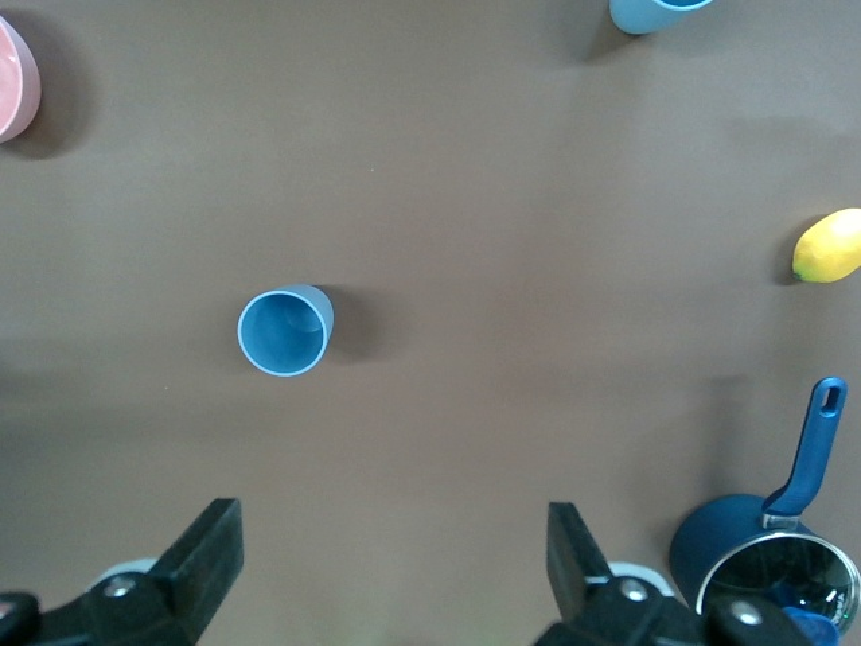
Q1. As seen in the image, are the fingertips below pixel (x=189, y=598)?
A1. No.

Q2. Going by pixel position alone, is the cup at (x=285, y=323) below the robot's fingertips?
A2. No.

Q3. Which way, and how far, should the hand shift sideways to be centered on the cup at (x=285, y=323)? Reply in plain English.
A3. 141 mm to the left.

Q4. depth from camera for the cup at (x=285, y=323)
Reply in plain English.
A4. 548 mm.

